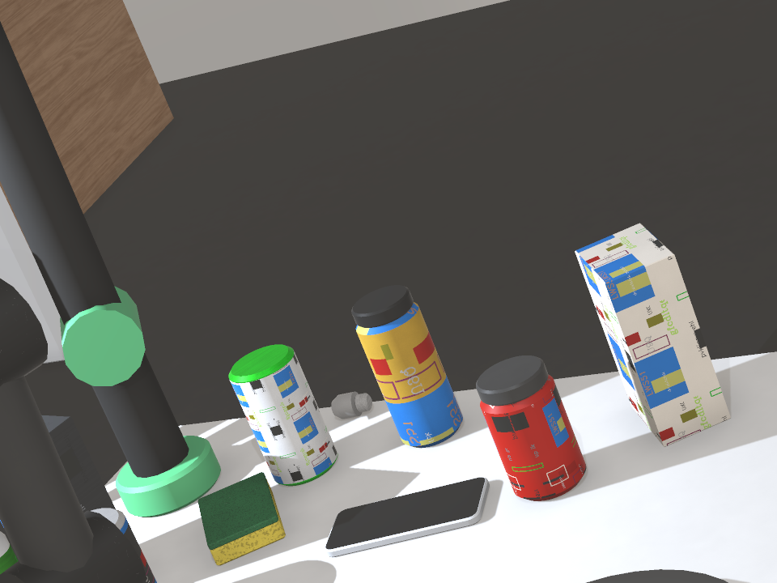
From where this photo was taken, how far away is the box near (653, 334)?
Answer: 1.66 meters
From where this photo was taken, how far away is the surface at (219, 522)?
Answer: 1.82 meters
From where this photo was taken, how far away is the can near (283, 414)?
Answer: 1.86 meters
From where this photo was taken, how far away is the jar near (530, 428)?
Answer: 1.65 meters
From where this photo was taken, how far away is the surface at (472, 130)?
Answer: 5.46 meters
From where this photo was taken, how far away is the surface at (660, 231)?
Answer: 4.33 meters
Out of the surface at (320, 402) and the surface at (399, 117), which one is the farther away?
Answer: the surface at (399, 117)
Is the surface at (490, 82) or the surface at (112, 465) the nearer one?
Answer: the surface at (112, 465)
